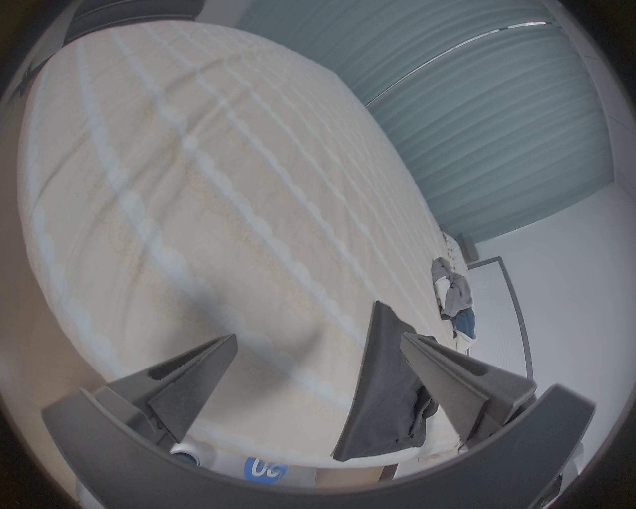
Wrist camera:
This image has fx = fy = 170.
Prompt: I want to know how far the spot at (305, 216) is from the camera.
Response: 196 mm or so.

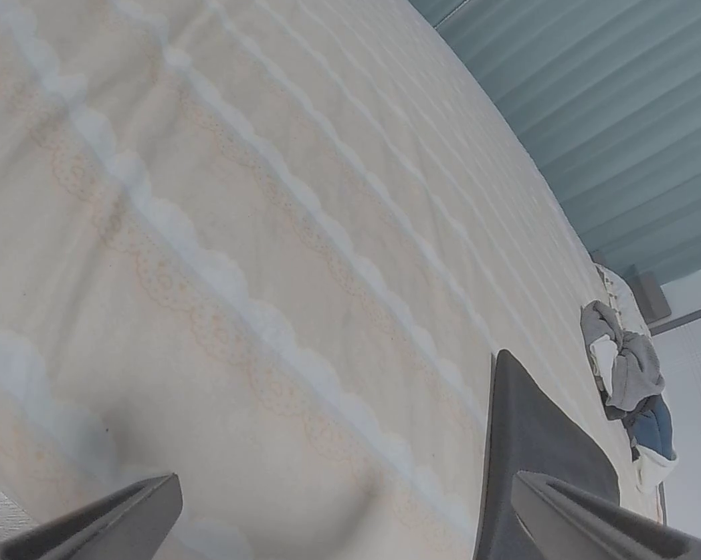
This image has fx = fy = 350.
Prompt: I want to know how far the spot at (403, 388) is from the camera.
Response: 176 mm or so.

